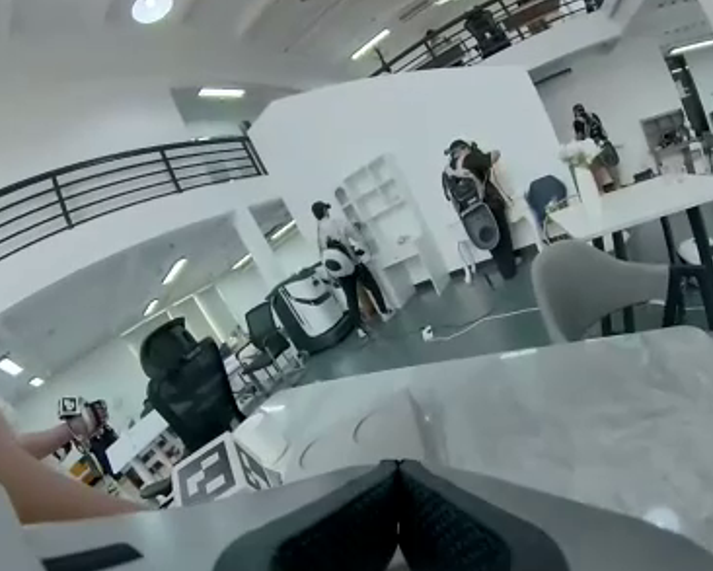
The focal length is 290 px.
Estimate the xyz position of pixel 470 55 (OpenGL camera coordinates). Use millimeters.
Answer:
(1807, 4024, -4177)

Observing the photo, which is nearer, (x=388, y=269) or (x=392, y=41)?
(x=388, y=269)

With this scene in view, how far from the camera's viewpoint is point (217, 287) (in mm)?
6668

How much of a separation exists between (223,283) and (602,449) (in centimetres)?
735.9

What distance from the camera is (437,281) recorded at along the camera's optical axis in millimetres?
3646

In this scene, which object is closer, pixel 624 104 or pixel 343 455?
pixel 343 455

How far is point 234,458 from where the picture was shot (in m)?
0.207

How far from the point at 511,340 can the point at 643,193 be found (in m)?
1.295

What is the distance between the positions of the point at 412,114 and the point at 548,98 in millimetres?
2942

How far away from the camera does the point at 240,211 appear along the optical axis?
13.806 ft

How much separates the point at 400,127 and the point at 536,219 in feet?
6.549

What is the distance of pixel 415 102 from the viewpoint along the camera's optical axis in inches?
129.03

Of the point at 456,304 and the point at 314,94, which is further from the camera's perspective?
the point at 314,94

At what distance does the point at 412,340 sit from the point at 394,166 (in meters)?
2.247

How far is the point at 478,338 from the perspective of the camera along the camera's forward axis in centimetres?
216.1

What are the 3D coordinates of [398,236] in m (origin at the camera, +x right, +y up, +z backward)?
(0.559, 0.667, -3.945)

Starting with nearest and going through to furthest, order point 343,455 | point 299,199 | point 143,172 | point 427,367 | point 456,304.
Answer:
point 343,455 < point 427,367 < point 456,304 < point 143,172 < point 299,199

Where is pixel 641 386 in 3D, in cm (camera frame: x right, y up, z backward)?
(36.0, -12.4, -25.5)

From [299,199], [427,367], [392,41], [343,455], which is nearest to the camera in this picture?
[343,455]

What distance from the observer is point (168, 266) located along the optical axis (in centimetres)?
468.7

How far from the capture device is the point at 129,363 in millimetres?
5506

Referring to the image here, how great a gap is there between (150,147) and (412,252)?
381.9 cm

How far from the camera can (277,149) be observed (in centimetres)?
444.9
